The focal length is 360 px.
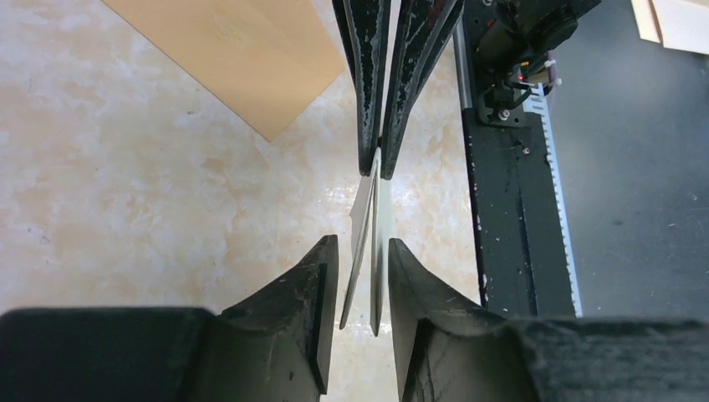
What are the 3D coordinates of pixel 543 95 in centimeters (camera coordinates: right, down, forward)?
(25.1, -14.4, 49.3)

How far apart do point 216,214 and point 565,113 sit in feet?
1.532

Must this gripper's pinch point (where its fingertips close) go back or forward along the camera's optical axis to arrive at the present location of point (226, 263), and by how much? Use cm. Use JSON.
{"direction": "forward", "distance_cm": 17.2}

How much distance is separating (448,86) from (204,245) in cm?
33.5

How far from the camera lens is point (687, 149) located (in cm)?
55.5

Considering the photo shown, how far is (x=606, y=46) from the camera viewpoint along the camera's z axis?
0.562 m

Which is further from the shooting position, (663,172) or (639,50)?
(639,50)

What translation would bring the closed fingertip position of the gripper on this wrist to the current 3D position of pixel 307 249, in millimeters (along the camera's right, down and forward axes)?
(-51, 27, 197)

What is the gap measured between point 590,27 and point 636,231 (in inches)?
12.85

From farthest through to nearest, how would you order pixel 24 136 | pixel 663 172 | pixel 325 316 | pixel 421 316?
pixel 663 172, pixel 24 136, pixel 325 316, pixel 421 316

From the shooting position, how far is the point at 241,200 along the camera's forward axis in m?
0.340

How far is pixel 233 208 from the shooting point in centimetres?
33.6

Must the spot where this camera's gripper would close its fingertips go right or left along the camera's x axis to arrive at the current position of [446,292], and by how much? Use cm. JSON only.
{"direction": "right", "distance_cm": 2.2}

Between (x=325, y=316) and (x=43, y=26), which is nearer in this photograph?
(x=325, y=316)

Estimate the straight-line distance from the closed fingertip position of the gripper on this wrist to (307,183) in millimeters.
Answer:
224

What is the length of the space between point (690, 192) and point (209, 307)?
2.183 feet

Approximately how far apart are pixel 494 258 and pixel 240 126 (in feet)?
1.004

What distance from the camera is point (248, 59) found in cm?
37.8

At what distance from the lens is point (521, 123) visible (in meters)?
0.460

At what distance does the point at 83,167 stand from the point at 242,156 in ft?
0.431

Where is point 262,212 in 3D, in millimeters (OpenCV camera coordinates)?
(-93, 11, 343)

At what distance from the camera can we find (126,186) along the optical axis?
313 mm

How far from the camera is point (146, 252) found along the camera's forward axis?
1.000ft

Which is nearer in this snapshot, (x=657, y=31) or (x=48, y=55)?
(x=48, y=55)

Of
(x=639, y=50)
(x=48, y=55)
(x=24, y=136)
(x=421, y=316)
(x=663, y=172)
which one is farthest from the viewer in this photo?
(x=639, y=50)

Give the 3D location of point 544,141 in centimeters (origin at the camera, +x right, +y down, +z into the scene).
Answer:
(24.0, -7.8, 46.7)

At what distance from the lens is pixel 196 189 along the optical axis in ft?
1.082
